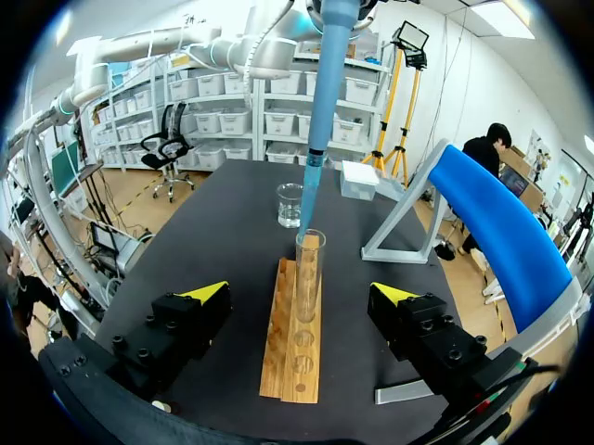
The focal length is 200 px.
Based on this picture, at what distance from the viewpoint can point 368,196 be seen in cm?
56.2

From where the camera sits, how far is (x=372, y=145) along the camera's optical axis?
1.869 m

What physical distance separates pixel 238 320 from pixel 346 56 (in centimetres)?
202.9

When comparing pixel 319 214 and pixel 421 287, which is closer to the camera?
pixel 421 287

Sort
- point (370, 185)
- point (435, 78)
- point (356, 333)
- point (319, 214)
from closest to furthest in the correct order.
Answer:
point (356, 333) → point (319, 214) → point (370, 185) → point (435, 78)

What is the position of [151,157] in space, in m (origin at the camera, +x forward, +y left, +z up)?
(1.449, 1.467, 0.584)

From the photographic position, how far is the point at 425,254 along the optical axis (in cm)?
36.9

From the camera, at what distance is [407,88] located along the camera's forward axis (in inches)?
63.92

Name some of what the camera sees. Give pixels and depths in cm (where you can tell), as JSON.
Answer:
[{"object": "test tube", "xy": [308, 269]}, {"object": "rack", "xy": [295, 352], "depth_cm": 16.7}]

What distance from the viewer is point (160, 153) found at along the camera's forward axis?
1.339 m

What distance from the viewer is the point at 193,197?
1.682 ft

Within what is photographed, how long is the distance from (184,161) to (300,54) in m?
1.789

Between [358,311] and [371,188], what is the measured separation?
1.202 ft

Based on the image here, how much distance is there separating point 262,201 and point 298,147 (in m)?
1.750

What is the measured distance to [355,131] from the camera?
164.1 cm

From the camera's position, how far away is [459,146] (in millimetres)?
1906

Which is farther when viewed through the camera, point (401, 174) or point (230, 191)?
point (401, 174)

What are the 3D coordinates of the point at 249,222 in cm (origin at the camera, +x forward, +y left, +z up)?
(44.9, 12.2, -1.5)
